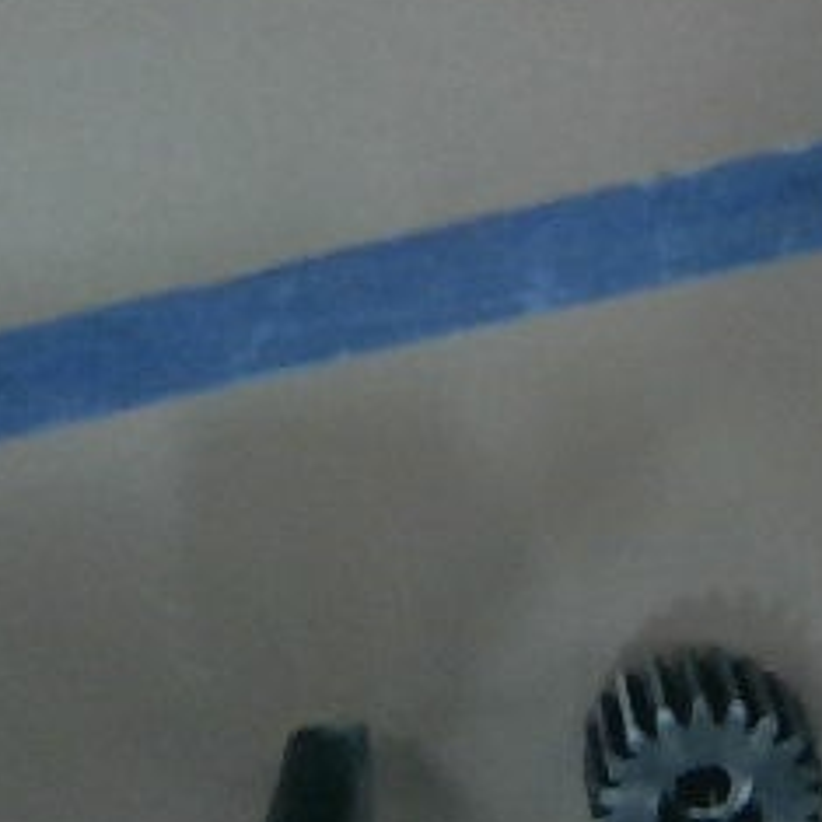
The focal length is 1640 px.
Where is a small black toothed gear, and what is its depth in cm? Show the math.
Pixel: (704, 785)
Edges: (594, 807), (813, 747)
Apparent span = sqrt((813 - 594)^2 + (807 - 747)^2) = 227 px
Actual span ≈ 2.3 cm
Depth = focal length * actual span / apparent span = 1640 * 2.3 / 227 = 16.6 cm
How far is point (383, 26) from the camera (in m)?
0.15
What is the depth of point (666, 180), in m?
0.15
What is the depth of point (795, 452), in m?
0.16
